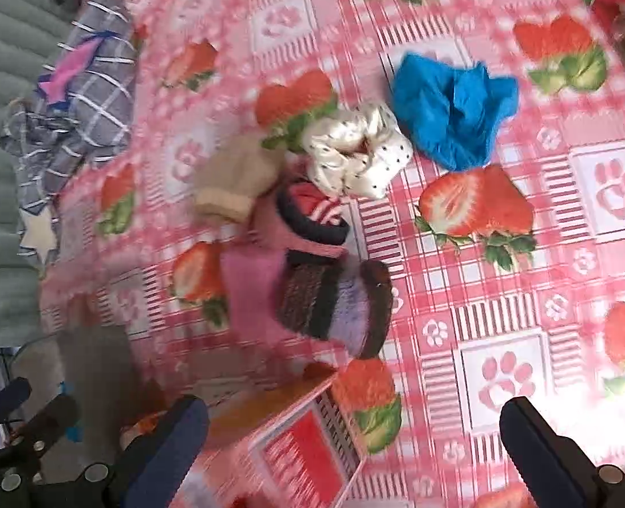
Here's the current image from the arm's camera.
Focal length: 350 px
From the camera's viewpoint, the closer of the purple knitted sock seen at (343, 306) and the orange box seen at (286, 455) is the orange box.
How much farther the surface at (564, 86) is than the surface at (594, 422) from the camera: 2.7 centimetres.
The straight-line distance between the purple knitted sock seen at (343, 306) and the orange box seen at (286, 455) is 9.8 centimetres.
